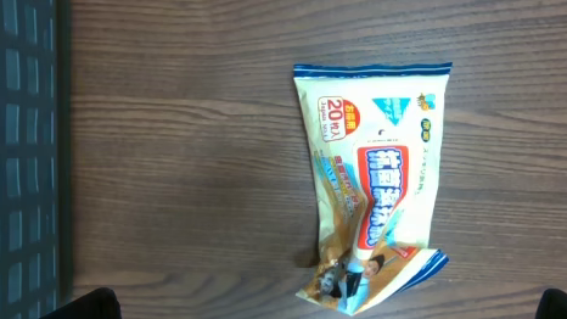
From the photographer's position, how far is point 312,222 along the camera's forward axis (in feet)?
1.19

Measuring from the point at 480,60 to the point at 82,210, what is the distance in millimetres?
391

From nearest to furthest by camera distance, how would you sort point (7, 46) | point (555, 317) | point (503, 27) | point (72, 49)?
point (555, 317) < point (7, 46) < point (503, 27) < point (72, 49)

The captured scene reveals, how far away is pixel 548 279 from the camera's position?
1.146 ft

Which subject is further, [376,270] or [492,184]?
[492,184]

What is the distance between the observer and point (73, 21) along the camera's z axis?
376mm

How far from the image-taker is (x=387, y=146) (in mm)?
314

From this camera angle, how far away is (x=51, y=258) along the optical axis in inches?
13.10

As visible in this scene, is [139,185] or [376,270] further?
[139,185]

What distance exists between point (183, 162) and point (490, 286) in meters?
0.31

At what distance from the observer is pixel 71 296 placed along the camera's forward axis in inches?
14.97

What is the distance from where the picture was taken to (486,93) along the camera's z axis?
35.0 cm

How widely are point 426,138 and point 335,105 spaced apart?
81mm

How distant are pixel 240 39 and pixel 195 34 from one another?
4.1cm

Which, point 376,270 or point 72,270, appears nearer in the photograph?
point 376,270

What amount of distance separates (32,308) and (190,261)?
0.12 metres

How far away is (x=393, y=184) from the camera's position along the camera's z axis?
0.31 metres

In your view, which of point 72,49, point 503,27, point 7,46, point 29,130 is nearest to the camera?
point 7,46

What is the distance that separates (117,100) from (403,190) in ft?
0.87

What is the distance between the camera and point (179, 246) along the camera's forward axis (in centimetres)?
37.3

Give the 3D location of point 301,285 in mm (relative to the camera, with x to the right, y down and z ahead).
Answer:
(17, 118, 366)

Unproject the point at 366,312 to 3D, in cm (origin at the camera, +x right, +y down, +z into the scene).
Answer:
(7.9, 14.4, 36.2)

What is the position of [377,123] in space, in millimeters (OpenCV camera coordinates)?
(78, -29, 320)
